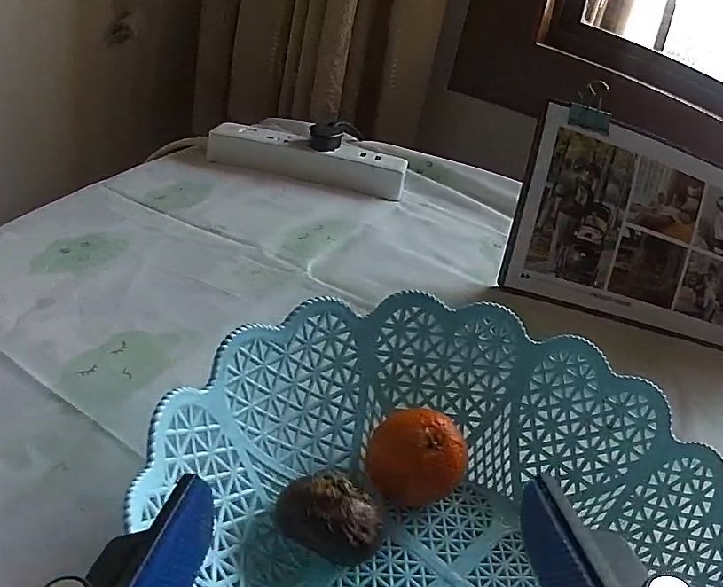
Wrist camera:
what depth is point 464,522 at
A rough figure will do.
~204 millimetres
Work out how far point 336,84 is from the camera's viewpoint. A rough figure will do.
~735 millimetres
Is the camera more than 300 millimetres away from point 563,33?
yes
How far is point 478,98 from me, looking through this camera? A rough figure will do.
~831 millimetres
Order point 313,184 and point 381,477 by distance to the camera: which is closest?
point 381,477
